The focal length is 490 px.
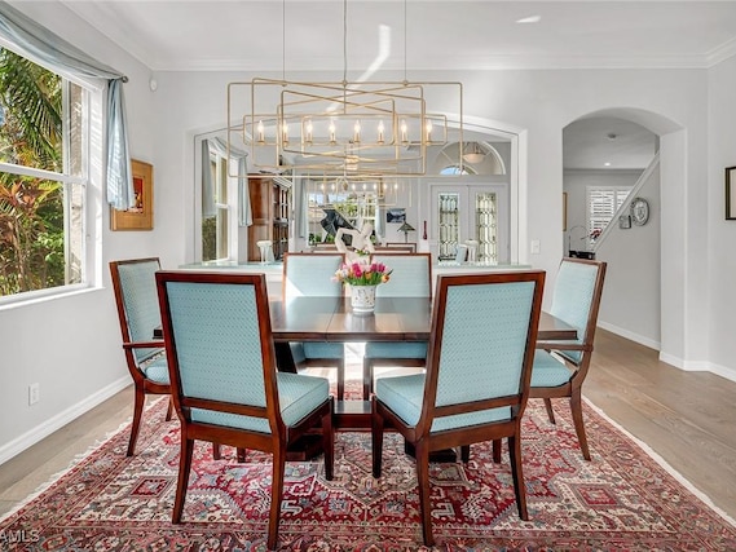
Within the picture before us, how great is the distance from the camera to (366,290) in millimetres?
2521

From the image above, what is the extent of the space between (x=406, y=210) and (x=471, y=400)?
709 centimetres

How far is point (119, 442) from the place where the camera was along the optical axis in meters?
2.71

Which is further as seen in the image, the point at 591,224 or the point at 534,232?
the point at 591,224

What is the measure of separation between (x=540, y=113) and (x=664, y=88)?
108cm

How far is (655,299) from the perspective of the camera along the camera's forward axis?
515 cm

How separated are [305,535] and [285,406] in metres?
0.50

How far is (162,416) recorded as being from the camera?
3.12 m

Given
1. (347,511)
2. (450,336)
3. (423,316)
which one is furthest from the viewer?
(423,316)

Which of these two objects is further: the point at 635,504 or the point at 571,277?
the point at 571,277

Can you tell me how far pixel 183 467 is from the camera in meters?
1.91

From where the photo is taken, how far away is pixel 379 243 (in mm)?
8658

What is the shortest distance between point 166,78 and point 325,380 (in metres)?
3.45

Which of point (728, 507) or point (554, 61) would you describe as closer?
point (728, 507)

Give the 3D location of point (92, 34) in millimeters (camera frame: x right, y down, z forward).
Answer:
(-1910, -1676, 3374)

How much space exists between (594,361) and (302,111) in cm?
359

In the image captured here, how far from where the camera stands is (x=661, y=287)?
4.62 m

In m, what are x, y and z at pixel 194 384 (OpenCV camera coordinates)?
(-0.65, 0.41, 1.83)

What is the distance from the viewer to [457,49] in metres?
4.04

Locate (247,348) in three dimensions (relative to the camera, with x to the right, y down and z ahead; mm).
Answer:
(-427, 257, 1729)

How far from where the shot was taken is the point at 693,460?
2519mm

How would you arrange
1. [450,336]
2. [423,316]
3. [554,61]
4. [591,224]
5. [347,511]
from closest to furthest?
[450,336]
[347,511]
[423,316]
[554,61]
[591,224]

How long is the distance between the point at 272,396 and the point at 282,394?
0.78 ft
